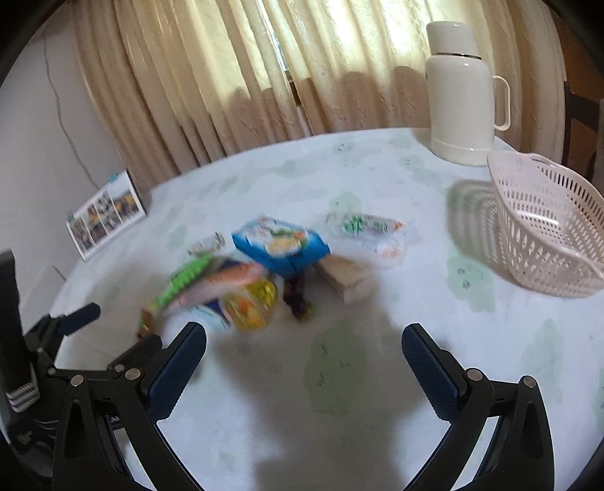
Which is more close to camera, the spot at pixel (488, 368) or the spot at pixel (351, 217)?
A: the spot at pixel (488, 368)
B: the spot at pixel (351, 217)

A: the spot at pixel (488, 368)

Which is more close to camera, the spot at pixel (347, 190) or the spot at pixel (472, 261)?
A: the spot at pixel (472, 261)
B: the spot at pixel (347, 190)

A: the spot at pixel (472, 261)

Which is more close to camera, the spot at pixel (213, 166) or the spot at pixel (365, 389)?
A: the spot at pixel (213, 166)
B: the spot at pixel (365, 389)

B: the spot at pixel (365, 389)

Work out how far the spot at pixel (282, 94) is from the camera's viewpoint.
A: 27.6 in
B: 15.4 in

A: 27.6 in

